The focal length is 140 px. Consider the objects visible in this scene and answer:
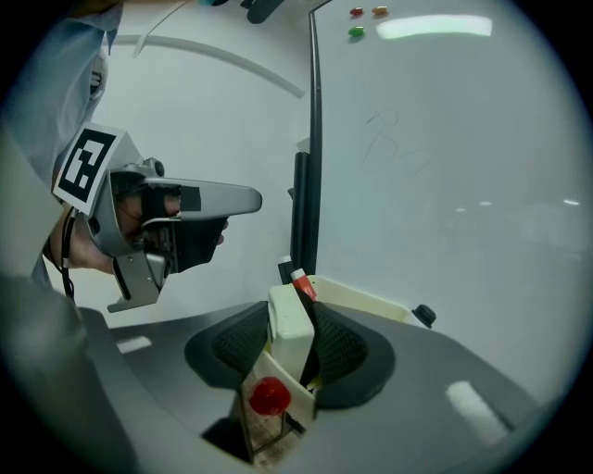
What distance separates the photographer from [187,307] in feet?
1.883

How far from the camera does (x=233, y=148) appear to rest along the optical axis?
0.672 meters

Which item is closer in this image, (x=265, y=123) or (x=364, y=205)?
(x=364, y=205)

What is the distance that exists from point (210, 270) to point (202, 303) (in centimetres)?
18.8

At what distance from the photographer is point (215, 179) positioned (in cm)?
63.6

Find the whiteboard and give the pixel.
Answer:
[464, 186]

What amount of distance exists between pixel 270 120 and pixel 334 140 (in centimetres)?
93.0

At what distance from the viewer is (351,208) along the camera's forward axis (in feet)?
0.466

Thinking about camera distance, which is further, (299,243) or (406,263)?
(299,243)

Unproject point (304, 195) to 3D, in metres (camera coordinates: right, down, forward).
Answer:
(0.012, -0.051, 0.178)

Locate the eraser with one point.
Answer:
[289,324]

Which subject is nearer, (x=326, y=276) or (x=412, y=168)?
(x=412, y=168)

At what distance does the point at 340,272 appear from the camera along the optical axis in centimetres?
15.5

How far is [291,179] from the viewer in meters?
0.936

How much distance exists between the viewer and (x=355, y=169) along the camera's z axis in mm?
135

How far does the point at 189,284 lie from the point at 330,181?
0.777 metres

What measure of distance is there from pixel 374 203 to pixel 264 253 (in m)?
0.790

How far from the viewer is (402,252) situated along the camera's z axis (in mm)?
108

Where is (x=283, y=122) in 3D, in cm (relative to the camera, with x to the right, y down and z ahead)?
(-8.6, -80.3, 84.3)
